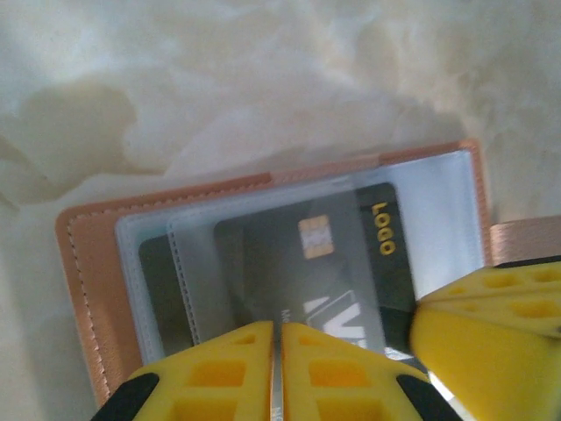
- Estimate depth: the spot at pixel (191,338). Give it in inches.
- 3.5 in
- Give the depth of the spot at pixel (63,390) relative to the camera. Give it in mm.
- 86 mm
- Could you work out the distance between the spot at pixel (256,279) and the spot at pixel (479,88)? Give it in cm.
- 13.4 cm
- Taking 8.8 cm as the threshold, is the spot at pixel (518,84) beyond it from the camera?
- yes
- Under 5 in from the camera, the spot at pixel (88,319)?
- yes
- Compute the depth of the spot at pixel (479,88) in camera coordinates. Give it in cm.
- 15.2 cm
